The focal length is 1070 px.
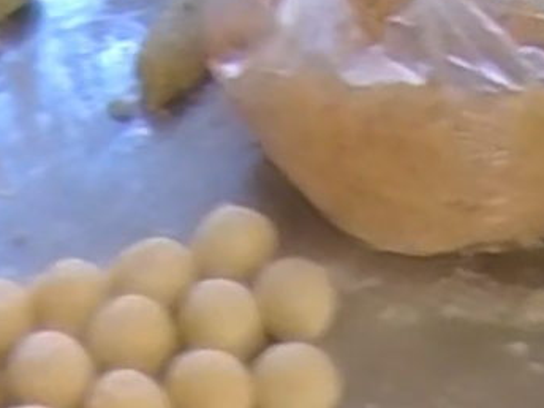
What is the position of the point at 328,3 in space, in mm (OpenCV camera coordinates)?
(33, -120, 632)

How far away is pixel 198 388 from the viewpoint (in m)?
0.537

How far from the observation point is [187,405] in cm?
53.7

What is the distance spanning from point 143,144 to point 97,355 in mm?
182

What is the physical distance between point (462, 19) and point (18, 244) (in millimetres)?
288

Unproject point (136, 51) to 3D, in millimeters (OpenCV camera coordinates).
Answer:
(-95, -107, 744)

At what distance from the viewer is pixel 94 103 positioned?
71.1 cm

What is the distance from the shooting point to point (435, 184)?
58.1 cm

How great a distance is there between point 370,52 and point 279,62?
53 millimetres

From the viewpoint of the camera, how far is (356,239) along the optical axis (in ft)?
2.069

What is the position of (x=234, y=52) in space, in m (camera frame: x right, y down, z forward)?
(-0.022, -0.090, 0.631)

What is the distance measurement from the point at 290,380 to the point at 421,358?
0.084 meters

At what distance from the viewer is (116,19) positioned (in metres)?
0.778

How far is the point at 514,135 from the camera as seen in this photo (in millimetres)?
567

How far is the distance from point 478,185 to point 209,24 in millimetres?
208

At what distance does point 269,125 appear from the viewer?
24.12 inches

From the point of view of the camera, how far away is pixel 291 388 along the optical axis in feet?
1.749

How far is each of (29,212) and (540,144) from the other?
11.81 inches
